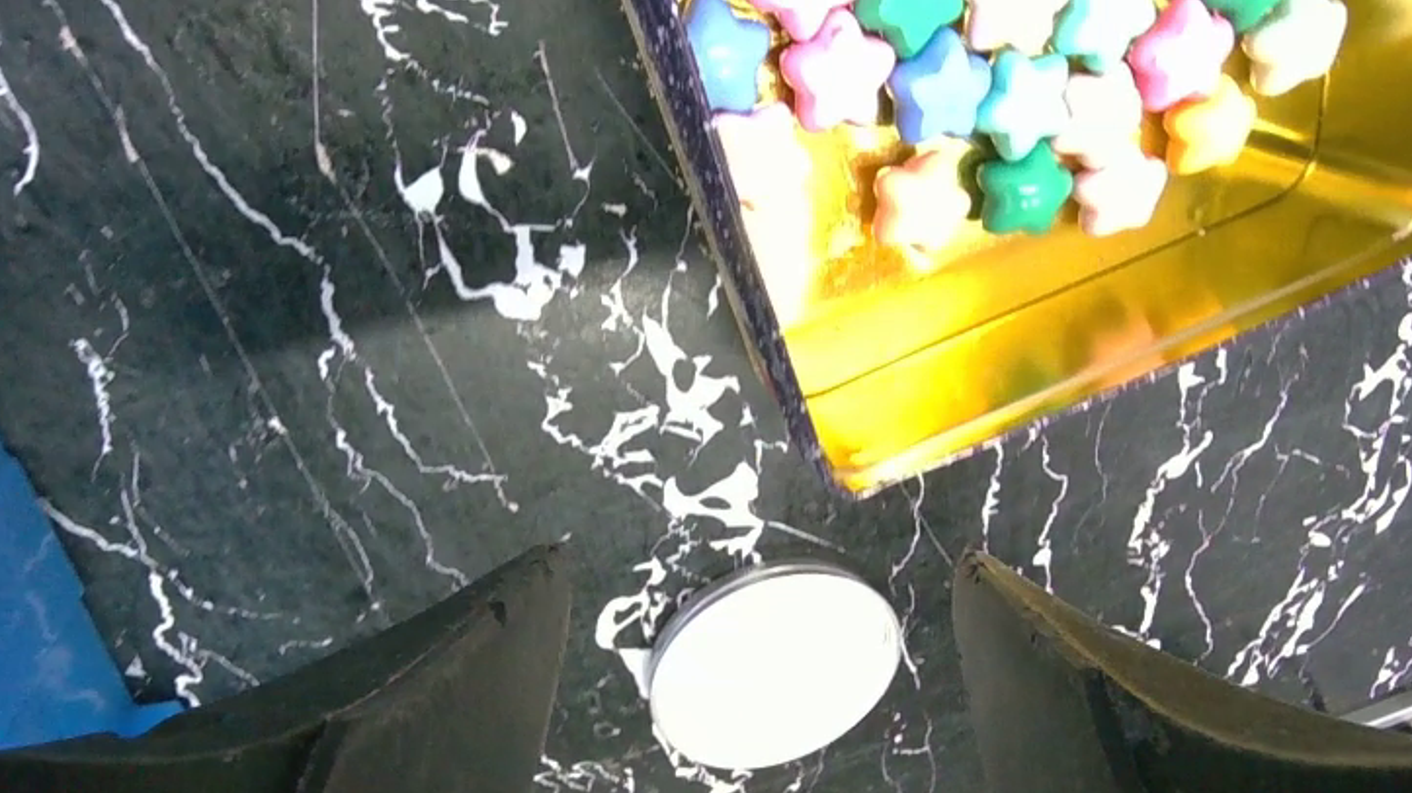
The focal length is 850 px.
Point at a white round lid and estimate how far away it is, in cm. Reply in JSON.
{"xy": [776, 655], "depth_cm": 27.1}
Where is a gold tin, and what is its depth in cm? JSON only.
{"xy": [920, 352], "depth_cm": 22.9}
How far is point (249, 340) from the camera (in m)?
0.184
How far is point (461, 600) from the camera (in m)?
0.114
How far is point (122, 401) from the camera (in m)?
0.183
